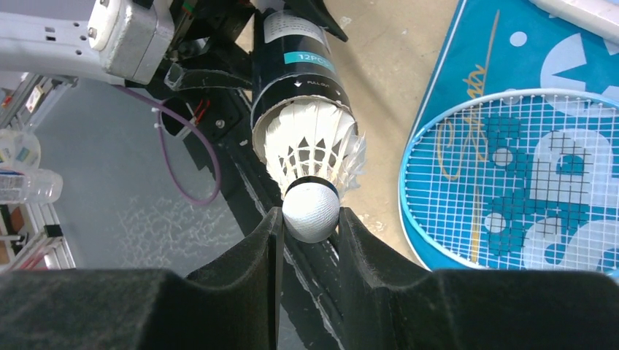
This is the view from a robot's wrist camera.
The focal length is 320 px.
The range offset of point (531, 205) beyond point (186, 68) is 9.7 cm.
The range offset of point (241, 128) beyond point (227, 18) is 23.5 cm.
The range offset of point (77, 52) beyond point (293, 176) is 19.8 cm.
